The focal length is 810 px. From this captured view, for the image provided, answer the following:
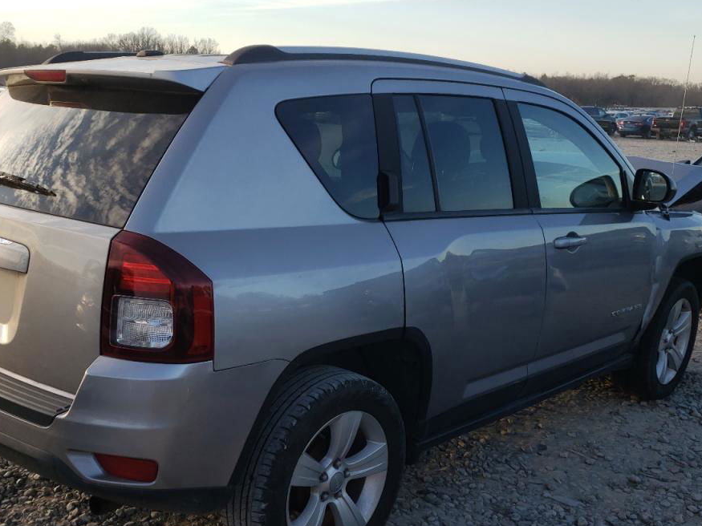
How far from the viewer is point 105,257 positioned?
236cm

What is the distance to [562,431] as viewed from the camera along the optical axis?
4650 mm

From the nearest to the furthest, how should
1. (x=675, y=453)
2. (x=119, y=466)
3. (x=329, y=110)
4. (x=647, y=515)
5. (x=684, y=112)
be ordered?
1. (x=119, y=466)
2. (x=329, y=110)
3. (x=647, y=515)
4. (x=675, y=453)
5. (x=684, y=112)

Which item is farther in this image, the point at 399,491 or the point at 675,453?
the point at 675,453

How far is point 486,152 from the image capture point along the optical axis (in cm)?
371

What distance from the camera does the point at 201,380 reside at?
2.39 meters

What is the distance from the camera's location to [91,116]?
276 cm

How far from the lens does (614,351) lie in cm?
465

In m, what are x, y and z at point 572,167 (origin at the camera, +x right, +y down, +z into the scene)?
(1.13, -0.48, 4.26)

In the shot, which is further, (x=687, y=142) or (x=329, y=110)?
(x=687, y=142)

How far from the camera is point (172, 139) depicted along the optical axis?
255 centimetres

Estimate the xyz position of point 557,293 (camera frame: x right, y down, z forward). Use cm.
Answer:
(97, 14, 389)

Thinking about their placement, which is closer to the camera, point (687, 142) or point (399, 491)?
point (399, 491)

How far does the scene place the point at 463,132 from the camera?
3.59 metres

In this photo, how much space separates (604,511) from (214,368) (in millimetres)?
2210

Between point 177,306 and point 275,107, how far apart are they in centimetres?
84

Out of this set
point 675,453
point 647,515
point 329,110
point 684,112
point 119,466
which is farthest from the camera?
point 684,112

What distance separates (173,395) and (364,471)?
960 millimetres

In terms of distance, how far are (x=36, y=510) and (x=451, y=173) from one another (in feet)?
7.35

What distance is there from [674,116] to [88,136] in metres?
45.9

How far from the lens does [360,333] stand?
287 cm

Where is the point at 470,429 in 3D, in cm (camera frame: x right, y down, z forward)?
(54, 75, 365)

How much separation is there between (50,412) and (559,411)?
3.36 metres
